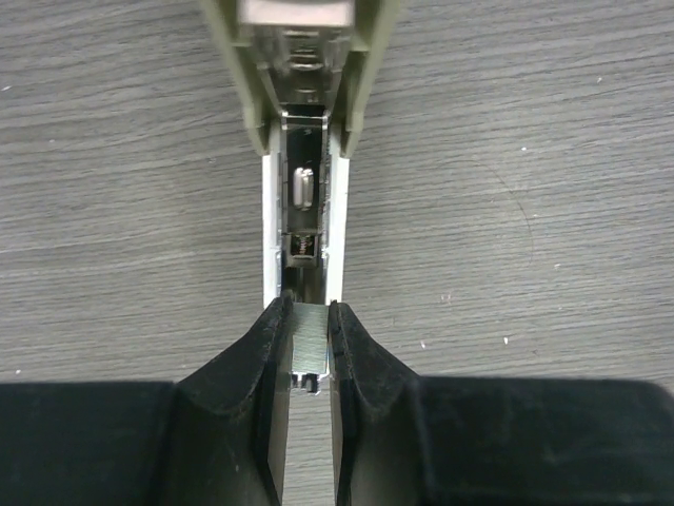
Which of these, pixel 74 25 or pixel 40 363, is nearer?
pixel 74 25

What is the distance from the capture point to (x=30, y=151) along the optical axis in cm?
16.0

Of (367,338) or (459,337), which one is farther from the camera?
(459,337)

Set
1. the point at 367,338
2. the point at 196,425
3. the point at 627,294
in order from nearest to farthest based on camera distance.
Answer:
the point at 196,425 → the point at 367,338 → the point at 627,294

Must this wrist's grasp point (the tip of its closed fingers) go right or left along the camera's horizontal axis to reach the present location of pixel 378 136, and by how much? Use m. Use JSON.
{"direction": "right", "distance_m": 0.024}

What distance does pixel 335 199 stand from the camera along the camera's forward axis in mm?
144

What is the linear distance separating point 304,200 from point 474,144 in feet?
0.228

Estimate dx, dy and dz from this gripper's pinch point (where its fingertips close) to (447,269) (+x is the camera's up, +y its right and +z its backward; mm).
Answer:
(12, 53, -32)

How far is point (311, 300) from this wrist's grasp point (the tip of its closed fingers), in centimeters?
0.5

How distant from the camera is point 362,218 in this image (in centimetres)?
17.2

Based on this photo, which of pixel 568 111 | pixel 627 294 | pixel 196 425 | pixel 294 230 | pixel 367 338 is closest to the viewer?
pixel 196 425

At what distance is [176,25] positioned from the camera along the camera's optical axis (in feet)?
0.487

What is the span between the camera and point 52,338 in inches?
7.25

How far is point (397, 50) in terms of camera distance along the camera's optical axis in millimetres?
154

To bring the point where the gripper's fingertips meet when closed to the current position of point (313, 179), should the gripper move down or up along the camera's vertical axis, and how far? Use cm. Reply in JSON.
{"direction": "up", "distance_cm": 4.0}

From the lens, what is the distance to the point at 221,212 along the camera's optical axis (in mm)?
170

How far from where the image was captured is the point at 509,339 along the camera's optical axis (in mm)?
192

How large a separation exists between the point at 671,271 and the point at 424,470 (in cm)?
19.7

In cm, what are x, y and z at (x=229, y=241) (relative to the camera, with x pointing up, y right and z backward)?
(0.4, -4.2, -17.4)

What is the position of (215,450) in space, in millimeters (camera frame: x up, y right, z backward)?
(-21, -13, -48)

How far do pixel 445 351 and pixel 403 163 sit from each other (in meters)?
0.081

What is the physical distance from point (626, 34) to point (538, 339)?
11.6 cm

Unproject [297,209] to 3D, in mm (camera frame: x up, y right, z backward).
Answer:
(13, -12, -138)

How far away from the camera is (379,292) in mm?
183

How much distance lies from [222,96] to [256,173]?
0.029 m

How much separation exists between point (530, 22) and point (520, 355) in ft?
0.418

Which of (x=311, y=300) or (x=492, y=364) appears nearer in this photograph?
(x=311, y=300)
